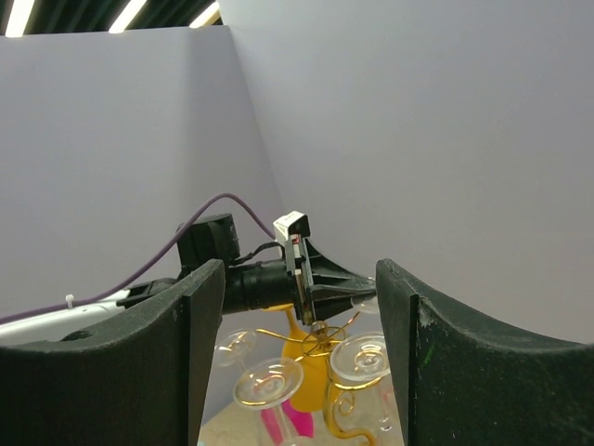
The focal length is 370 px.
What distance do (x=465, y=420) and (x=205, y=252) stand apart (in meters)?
0.37

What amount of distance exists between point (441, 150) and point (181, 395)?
0.69m

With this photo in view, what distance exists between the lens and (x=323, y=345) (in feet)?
1.42

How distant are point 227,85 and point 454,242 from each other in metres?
0.69

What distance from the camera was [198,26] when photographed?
0.91 m

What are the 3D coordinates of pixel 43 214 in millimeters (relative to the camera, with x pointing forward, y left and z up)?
(710, 513, 27)

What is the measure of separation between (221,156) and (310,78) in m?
0.30

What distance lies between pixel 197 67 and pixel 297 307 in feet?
2.45

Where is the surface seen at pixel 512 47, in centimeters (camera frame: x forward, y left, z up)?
(55.6, -32.4, 27.8)

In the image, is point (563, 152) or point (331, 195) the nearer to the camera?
point (563, 152)

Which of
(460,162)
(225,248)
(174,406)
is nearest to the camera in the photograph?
(174,406)

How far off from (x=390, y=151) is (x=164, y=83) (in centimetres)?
55.4

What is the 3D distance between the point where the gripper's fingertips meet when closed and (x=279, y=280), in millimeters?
278

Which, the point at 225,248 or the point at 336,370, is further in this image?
the point at 225,248

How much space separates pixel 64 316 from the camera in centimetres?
37.9

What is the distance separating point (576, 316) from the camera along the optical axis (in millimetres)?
631

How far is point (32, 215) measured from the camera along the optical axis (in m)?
0.70

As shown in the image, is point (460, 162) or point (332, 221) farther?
point (332, 221)

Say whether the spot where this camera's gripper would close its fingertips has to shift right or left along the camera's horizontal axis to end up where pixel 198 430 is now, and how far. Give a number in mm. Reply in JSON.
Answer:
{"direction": "left", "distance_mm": 32}

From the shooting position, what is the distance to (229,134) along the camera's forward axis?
3.176 ft

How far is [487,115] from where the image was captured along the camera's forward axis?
61.6 centimetres

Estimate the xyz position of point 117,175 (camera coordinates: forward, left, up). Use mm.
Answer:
(797, 409, 116)

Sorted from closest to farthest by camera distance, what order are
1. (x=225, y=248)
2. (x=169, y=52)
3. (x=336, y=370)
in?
(x=336, y=370) < (x=225, y=248) < (x=169, y=52)

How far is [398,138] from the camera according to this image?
74.6cm

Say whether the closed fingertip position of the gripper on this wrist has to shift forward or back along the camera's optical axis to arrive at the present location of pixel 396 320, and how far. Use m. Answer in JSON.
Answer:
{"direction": "back", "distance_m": 0.032}

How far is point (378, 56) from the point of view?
0.71m

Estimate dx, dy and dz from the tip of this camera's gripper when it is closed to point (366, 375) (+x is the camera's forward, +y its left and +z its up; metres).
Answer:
(0.160, -0.055, -0.110)
